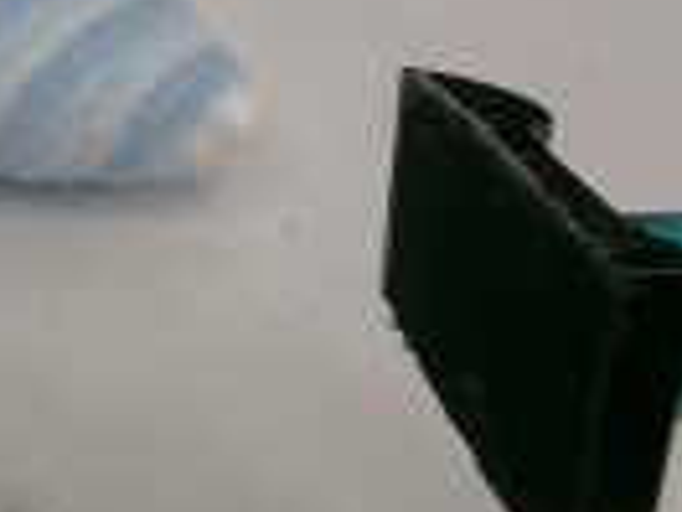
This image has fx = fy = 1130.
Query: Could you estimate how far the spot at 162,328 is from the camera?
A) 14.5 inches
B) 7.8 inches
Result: B
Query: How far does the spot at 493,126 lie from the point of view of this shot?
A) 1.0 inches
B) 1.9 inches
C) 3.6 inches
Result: C
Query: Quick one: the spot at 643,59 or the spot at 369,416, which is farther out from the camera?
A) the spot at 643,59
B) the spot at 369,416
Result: A
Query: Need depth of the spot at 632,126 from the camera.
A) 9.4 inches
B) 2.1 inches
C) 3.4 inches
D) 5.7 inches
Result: A
